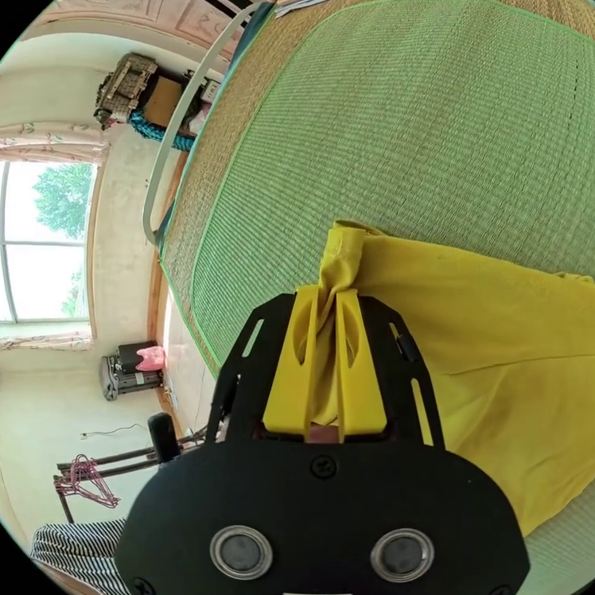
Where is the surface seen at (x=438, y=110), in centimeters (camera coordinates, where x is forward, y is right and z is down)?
(13.2, 12.2, -17.1)

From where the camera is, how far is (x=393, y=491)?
0.121 ft

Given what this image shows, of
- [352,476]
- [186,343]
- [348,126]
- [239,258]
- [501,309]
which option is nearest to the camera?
[352,476]

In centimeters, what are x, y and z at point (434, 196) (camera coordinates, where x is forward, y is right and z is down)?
(14.5, 10.7, -8.2)

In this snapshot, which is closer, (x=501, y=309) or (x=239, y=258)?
(x=501, y=309)

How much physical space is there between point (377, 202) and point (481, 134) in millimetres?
115

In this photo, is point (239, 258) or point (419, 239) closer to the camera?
point (419, 239)

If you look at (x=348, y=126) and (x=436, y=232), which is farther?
(x=348, y=126)

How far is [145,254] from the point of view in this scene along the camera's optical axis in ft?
7.904

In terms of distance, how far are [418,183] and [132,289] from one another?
10.715 ft

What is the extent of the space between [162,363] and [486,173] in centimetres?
353.0

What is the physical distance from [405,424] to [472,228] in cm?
14.8

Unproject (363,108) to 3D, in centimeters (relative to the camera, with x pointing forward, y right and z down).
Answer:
(18.5, 6.6, -20.8)

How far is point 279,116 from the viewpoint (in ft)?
0.922

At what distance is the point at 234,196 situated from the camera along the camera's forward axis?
1.167 feet

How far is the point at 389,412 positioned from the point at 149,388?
4.217 metres

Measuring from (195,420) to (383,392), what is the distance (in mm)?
2716

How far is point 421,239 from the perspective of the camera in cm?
15.4

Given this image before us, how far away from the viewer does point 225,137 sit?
1.325 ft

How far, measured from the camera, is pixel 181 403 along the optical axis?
2418 mm

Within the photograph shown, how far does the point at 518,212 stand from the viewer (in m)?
0.099

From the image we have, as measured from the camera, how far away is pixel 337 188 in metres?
0.211

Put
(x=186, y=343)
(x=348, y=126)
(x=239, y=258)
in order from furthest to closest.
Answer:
(x=186, y=343)
(x=239, y=258)
(x=348, y=126)
